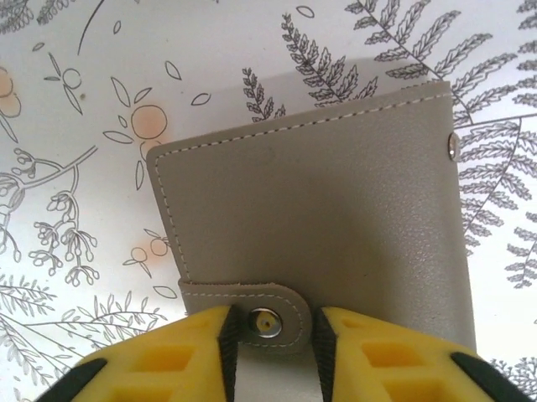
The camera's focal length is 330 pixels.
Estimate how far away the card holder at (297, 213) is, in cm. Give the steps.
True span ≈ 7.7 cm
Edge pixels: (170, 243), (460, 214)
Apparent span = √((460 - 170)² + (243 - 214)²) = 291 px
Depth = focal length · true span / apparent span = 330 · 7.7 / 291 = 8.7 cm
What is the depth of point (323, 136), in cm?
7.8
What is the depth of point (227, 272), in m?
0.09
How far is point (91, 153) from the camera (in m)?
0.11
